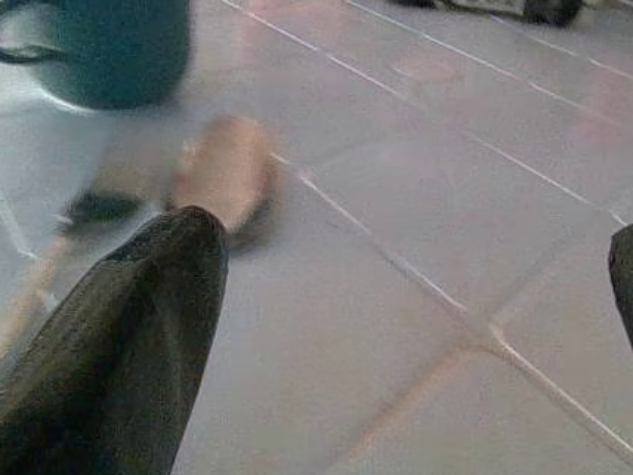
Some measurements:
camera depth of the point at (395,122) (cm) = 30.2
the point at (113,388) distance from viewpoint (cm) = 6.6
the point at (74,234) camera depth (cm) = 19.5
